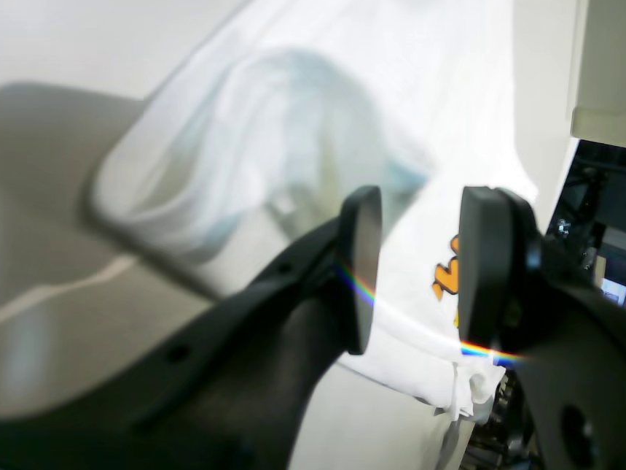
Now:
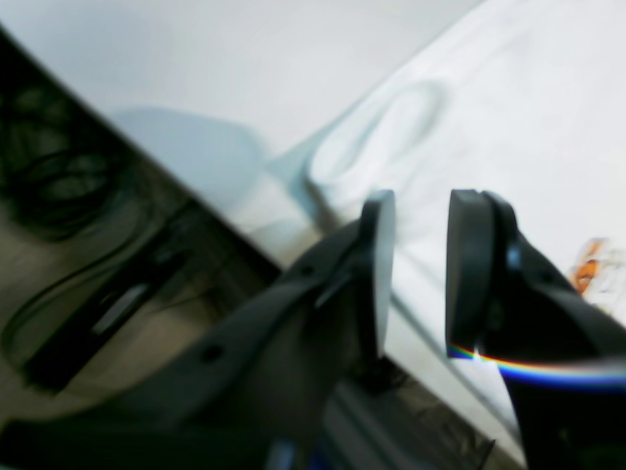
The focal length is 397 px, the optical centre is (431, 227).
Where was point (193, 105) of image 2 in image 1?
out of view
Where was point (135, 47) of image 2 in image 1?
out of view
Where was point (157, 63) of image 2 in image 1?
out of view
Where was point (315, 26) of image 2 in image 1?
out of view
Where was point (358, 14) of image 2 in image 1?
out of view
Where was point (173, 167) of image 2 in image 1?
out of view
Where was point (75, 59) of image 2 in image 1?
out of view
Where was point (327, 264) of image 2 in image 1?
on the gripper
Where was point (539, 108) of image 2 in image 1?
hidden
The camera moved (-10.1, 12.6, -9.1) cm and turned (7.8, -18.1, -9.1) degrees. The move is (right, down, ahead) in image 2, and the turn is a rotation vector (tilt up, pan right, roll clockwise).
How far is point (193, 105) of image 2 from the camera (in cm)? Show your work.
Same point in image 1: out of view, so can't triangulate
Depth ≈ 13.3 cm
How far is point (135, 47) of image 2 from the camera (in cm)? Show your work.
Same point in image 1: out of view, so can't triangulate
Depth ≈ 11.8 cm
